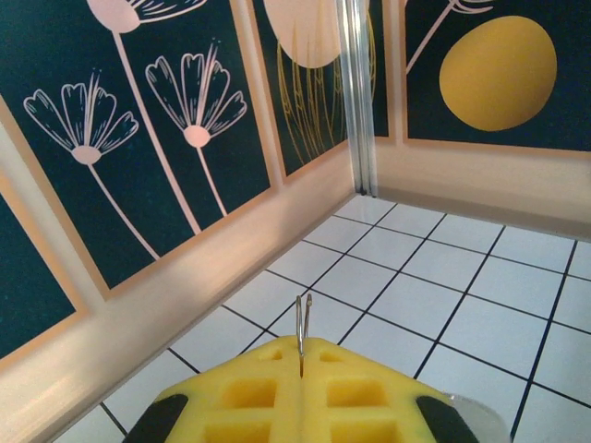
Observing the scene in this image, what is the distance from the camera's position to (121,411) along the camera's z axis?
436mm

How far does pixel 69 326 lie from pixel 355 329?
353 mm

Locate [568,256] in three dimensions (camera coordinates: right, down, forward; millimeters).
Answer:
(405, 48, 533)

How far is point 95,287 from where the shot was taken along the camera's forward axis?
447 millimetres

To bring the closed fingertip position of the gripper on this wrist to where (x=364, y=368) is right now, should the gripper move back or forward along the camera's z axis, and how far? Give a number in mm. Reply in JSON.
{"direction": "back", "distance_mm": 20}

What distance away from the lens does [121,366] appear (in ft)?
1.61

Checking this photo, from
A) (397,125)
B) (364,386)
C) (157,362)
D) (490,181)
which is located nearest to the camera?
(364,386)

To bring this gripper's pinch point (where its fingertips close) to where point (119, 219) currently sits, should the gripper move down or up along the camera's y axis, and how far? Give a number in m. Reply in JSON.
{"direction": "up", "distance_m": 0.040}

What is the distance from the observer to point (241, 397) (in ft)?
0.24

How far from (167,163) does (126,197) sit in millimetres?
70

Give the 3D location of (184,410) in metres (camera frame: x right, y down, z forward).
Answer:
(-0.018, 0.031, 0.060)

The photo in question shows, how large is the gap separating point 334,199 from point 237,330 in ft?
1.30

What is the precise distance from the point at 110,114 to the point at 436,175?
1.997 ft

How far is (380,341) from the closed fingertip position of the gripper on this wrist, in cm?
40.0

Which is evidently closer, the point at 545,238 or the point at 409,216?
the point at 545,238

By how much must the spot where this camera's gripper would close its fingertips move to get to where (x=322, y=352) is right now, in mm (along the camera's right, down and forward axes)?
(5, -5, -12)

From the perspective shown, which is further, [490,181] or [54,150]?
[490,181]

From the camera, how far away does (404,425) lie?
0.06 meters

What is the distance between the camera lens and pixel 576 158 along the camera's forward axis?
58.3 centimetres

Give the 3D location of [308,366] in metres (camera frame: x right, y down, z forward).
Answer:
(0.003, 0.029, 0.074)

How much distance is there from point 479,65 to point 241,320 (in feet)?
1.86

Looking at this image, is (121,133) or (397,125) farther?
(397,125)

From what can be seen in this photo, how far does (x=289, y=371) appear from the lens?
0.238 ft

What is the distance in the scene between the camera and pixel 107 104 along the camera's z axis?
41.4cm

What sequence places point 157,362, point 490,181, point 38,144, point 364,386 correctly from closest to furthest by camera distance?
point 364,386
point 38,144
point 157,362
point 490,181

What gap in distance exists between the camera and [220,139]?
1.785 ft

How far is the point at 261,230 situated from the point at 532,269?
426 millimetres
